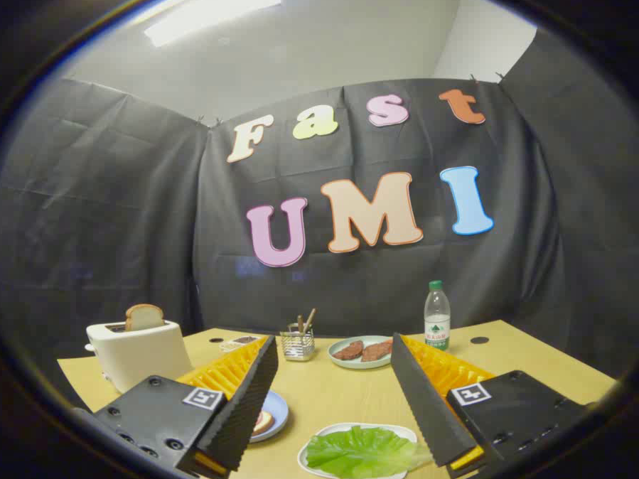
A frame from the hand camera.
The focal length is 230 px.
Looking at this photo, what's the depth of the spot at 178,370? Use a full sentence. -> The spot at 178,370 has a depth from the camera of 36.8cm.
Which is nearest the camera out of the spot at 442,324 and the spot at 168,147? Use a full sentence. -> Between the spot at 442,324 and the spot at 168,147, the one more in the foreground is the spot at 442,324.
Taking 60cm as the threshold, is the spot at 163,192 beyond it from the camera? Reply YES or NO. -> YES
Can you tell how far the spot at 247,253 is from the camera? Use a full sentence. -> From the viewpoint of this photo, the spot at 247,253 is 105.8cm away.
